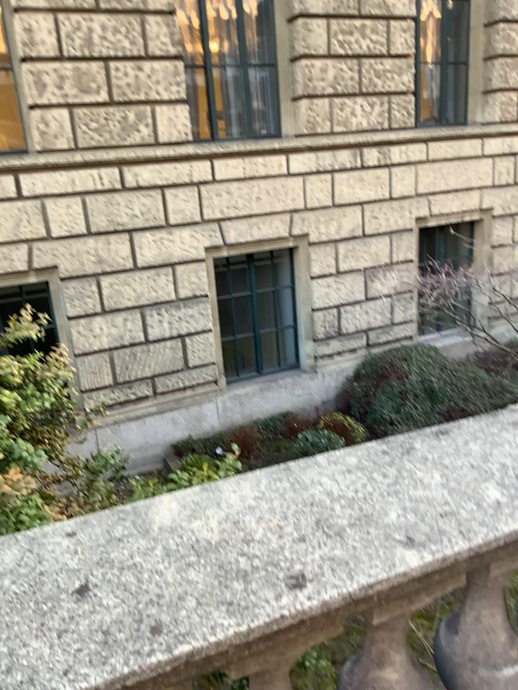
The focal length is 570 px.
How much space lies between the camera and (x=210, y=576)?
2.55 ft

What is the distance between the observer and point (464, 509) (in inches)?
36.0

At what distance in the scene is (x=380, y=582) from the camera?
0.78 metres

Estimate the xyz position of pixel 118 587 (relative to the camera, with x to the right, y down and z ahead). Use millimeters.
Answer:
(-185, 332, 756)

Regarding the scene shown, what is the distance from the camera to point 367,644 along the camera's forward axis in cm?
112

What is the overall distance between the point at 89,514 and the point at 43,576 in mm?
209

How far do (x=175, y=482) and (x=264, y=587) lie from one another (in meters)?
0.70

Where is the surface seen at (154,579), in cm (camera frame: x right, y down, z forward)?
(-14, 33, 77)

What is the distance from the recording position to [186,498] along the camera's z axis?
96 centimetres

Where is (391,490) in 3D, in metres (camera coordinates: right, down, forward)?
(0.23, 0.26, 0.96)

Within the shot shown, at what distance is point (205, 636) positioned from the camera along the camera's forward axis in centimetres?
70

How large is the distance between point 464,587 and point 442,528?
1.37ft

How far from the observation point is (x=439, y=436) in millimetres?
1132

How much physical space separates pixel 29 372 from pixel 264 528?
1.39m

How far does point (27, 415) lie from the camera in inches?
80.9

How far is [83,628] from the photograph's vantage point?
2.28 feet

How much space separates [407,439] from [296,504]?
12.4 inches
